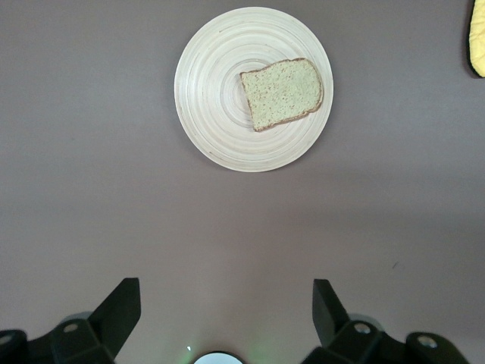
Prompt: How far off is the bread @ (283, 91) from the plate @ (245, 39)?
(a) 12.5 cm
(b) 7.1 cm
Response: a

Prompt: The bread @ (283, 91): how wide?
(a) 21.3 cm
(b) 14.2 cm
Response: b

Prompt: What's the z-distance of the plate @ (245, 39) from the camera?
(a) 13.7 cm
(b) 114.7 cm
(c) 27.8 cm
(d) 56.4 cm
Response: d

